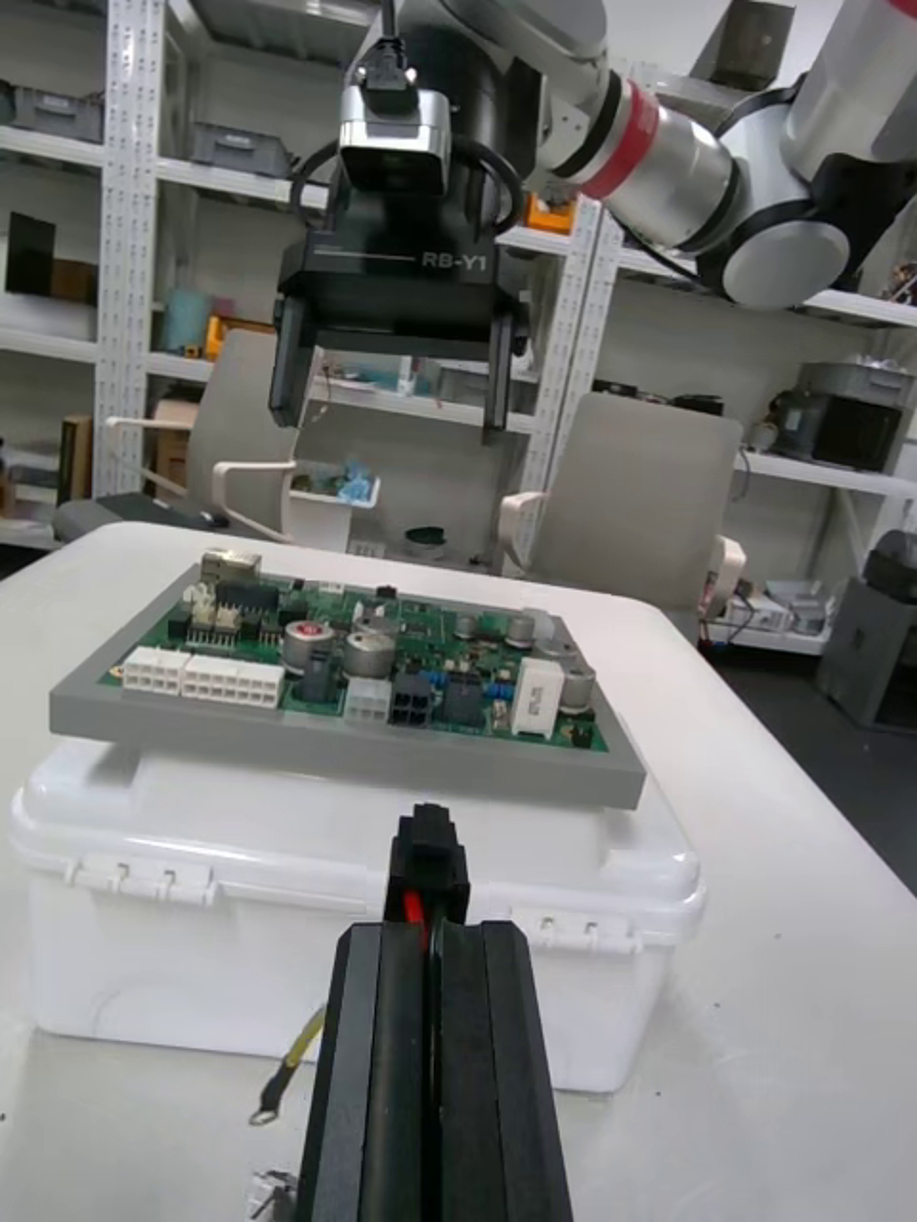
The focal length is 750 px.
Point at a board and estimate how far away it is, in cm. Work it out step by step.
Location: (365, 669)
Opposite edges: (109, 638), (617, 719)
Size in pixels = √((617 − 109)² + (719 − 638)²) = 514 px
Actual size ≈ 19.5 cm
Distance = focal length × actual size ÷ size in pixels = 750 × 19.5 ÷ 514 = 28.5 cm
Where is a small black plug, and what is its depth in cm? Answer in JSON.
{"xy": [430, 854], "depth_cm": 12.5}
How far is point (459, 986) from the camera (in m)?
0.094
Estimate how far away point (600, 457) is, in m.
1.942
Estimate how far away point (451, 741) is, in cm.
24.8
